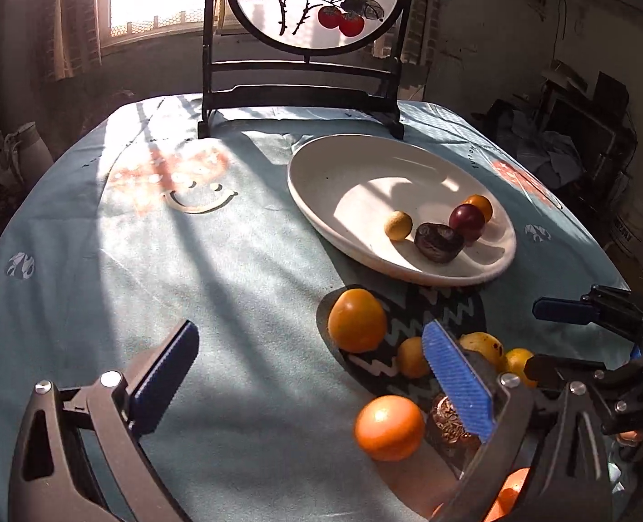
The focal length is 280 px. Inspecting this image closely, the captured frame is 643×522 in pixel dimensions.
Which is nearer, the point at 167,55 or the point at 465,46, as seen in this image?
the point at 167,55

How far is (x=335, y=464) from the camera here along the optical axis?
0.421 feet

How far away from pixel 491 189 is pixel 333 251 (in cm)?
29.5

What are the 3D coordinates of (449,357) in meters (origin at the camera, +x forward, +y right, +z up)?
(0.092, 0.048, -0.036)

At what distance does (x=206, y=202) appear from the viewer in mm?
261

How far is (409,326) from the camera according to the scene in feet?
0.65

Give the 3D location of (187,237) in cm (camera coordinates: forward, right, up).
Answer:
(22.4, -11.7, 1.9)

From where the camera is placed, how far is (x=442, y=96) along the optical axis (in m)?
1.07

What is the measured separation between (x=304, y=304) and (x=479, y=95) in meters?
1.50

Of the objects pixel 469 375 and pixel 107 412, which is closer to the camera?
pixel 107 412

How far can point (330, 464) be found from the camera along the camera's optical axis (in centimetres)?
12.8

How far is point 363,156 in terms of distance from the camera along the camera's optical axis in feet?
1.13

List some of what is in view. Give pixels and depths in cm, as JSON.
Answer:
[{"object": "blue tablecloth", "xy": [127, 271], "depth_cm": 18.7}]

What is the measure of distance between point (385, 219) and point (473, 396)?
22.0 cm

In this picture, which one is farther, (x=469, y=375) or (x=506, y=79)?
(x=506, y=79)

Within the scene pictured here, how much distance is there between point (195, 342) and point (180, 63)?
1.09m

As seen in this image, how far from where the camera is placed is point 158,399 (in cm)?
7.0

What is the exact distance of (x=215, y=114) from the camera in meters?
0.45
